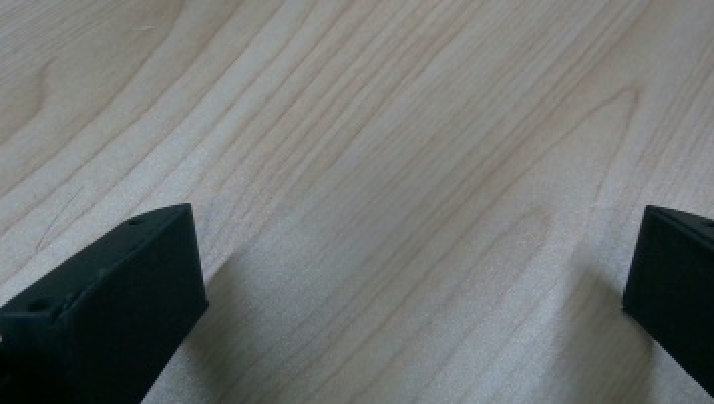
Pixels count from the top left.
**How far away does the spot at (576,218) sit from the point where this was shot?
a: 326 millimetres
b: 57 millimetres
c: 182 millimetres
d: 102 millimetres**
d

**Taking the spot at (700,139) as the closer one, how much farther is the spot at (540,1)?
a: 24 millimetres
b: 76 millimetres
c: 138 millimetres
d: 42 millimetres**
a

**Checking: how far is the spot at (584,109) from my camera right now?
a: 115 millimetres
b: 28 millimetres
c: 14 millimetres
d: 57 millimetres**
a

